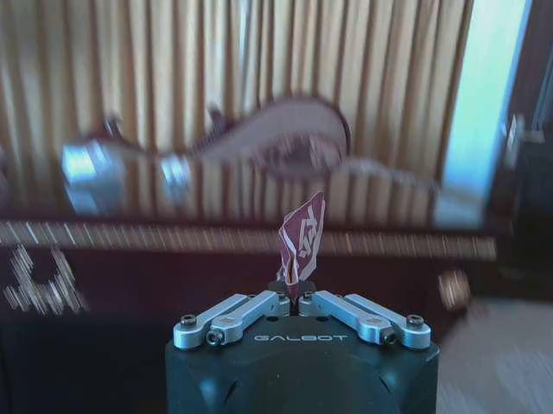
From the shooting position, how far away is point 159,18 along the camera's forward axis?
7.362ft

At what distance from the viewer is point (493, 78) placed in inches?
71.79

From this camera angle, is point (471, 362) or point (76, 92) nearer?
point (471, 362)

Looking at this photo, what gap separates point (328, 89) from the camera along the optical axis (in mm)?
2498

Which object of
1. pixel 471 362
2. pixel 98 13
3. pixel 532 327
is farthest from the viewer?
pixel 98 13

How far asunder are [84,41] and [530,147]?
108.33 inches

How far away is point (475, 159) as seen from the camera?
1948 millimetres

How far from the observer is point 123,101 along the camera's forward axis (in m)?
2.36

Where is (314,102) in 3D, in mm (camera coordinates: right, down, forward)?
(236, -616, 1946)

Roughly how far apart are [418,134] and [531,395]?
1919mm

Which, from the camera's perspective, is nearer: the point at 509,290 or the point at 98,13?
the point at 509,290

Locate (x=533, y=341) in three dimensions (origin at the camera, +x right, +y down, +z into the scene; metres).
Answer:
(1.155, 0.593, 1.488)

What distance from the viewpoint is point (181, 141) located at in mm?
2466

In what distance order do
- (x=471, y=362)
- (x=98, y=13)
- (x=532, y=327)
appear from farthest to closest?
(x=98, y=13), (x=532, y=327), (x=471, y=362)

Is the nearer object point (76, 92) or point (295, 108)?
point (295, 108)

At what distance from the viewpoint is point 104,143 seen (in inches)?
73.79

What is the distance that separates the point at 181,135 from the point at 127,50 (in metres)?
0.66

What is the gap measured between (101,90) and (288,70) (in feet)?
4.35

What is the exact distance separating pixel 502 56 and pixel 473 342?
1466mm

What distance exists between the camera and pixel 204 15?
7.436ft

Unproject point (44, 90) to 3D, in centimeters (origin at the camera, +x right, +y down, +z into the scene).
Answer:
(-157.4, -81.4, 230.4)

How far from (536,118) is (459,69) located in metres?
1.01

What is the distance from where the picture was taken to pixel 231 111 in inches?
95.78
